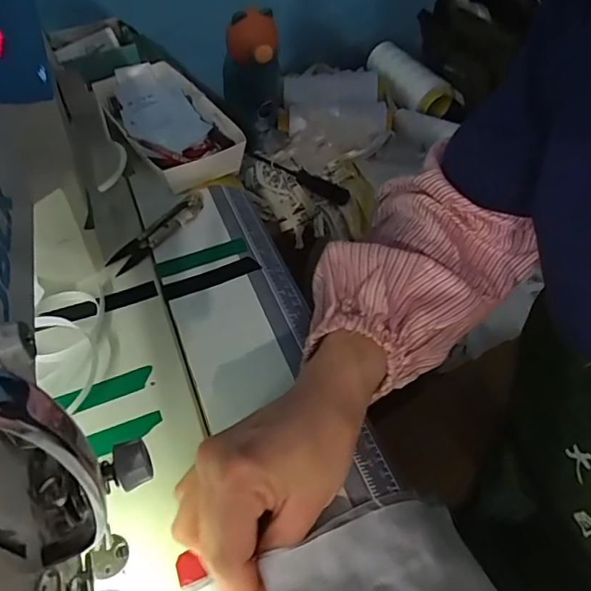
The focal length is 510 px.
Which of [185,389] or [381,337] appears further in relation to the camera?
[185,389]

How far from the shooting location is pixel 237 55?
68.3 centimetres

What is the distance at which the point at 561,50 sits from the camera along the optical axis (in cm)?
28.8

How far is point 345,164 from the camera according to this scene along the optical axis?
0.79 metres

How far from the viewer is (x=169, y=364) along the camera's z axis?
366 millimetres

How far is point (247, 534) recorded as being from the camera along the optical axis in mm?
238

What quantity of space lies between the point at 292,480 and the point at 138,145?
1.262 feet

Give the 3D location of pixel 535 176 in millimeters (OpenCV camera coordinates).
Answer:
(151, -75, 320)

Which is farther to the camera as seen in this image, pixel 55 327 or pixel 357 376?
pixel 55 327

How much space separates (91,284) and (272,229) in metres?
0.34

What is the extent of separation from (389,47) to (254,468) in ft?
2.84

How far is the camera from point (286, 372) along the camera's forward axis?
0.36 m

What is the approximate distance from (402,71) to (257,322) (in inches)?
26.10

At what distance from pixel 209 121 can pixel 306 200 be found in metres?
0.23

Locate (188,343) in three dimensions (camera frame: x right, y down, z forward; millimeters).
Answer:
(-79, 35, 375)

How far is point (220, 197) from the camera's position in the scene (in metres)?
0.49

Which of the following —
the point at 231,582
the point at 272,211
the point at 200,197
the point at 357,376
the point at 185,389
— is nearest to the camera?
the point at 231,582

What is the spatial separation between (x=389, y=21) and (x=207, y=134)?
638 millimetres

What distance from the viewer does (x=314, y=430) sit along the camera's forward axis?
26.2 cm

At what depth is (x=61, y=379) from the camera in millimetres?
359

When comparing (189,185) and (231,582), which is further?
(189,185)

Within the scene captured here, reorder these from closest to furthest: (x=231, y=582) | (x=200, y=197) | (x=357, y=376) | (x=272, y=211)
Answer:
(x=231, y=582)
(x=357, y=376)
(x=200, y=197)
(x=272, y=211)

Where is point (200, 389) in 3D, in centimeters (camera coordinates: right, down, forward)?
(-6.6, 6.5, 35.1)
